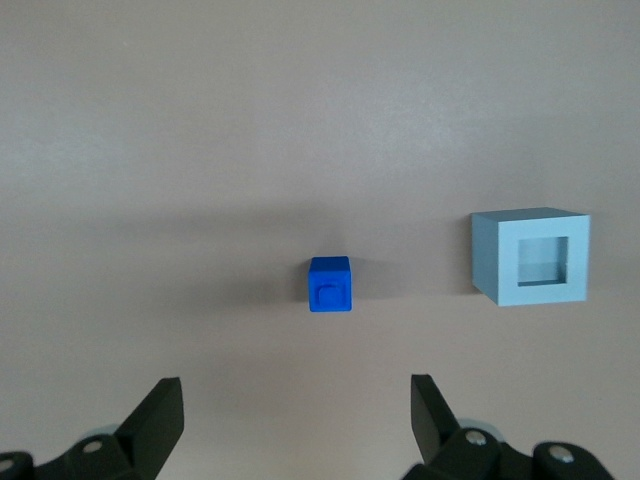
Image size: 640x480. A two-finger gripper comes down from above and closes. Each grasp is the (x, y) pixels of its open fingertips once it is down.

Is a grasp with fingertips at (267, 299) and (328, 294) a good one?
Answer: No

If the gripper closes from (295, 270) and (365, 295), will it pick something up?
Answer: Yes

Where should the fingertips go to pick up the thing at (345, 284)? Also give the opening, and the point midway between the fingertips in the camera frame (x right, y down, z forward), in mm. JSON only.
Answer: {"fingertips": [[301, 284], [358, 282]], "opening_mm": 67, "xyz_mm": [6, 50, 445]}

